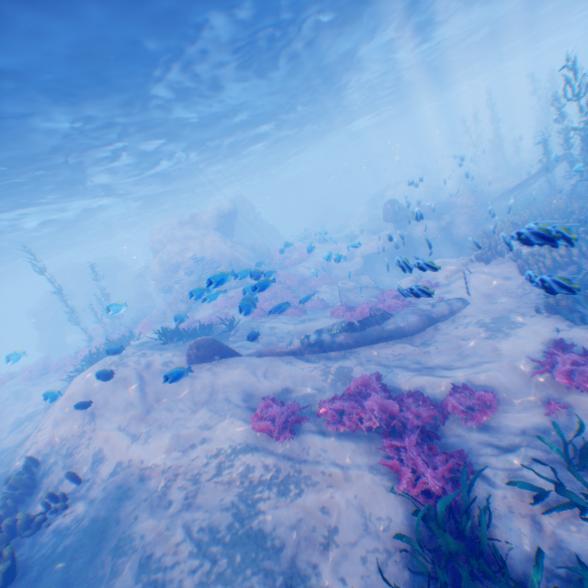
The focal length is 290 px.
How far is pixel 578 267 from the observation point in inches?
361

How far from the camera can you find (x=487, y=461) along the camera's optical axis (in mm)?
5562

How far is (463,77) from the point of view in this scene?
3881 centimetres

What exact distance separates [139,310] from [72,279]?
1661 centimetres

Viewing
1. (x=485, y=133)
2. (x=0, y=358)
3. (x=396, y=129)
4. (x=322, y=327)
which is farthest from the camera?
(x=0, y=358)

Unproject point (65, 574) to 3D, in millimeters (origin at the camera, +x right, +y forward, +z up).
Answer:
(-4371, 5629, -5374)

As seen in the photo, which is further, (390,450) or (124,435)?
(124,435)

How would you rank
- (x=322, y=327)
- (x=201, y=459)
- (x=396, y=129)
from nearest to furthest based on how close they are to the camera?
(x=201, y=459), (x=322, y=327), (x=396, y=129)

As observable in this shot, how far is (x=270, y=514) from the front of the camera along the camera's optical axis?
5.74 meters

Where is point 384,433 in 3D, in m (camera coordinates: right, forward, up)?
(1.99, 6.48, -3.07)

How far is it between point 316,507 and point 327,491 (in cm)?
38

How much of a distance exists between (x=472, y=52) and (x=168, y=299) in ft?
121

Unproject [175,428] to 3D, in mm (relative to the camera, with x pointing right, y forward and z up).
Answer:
(-3310, 8242, -3773)

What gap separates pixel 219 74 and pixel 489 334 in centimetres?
1607

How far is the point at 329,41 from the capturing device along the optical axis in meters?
15.4

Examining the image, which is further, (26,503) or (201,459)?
(26,503)

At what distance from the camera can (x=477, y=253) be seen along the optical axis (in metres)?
13.9

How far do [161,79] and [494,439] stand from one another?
17011mm

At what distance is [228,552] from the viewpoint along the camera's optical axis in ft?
17.4

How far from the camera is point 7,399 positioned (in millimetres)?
18312

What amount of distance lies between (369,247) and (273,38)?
15701 millimetres

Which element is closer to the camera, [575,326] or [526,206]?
[575,326]

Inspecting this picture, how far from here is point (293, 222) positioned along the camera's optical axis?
67562 mm
